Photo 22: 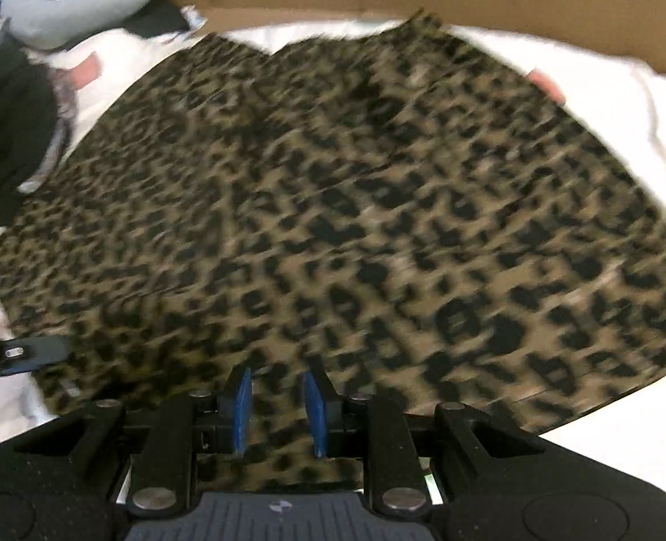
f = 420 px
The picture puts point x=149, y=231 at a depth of 0.320 meters.
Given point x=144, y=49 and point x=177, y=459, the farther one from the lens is point x=144, y=49.
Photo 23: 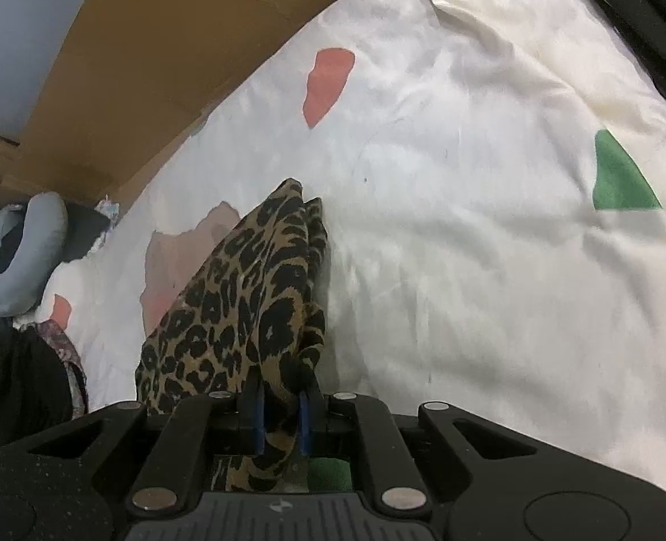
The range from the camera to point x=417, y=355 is 0.200 meters.
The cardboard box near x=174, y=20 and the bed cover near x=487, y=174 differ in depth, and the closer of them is the bed cover.
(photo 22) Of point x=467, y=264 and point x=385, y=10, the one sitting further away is point x=385, y=10.
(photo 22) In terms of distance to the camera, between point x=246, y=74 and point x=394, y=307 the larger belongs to point x=246, y=74.
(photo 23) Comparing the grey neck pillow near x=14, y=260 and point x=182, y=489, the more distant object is the grey neck pillow near x=14, y=260.
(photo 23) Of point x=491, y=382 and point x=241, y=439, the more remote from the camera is point x=491, y=382.
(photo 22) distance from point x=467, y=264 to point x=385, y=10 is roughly 0.401 meters
